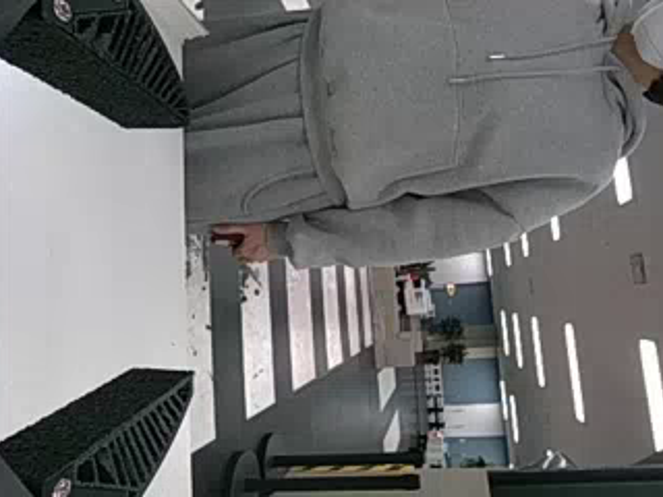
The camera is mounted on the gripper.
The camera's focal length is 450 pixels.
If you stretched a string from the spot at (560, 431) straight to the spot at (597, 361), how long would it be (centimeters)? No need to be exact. approx 263cm
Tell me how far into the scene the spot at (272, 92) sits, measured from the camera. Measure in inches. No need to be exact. The spot at (272, 92) sits about 27in away.
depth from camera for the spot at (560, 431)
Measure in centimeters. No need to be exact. That's 679cm.
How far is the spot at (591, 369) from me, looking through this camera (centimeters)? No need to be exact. About 505cm.
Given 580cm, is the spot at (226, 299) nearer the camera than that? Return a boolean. True
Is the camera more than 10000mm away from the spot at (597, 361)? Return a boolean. False
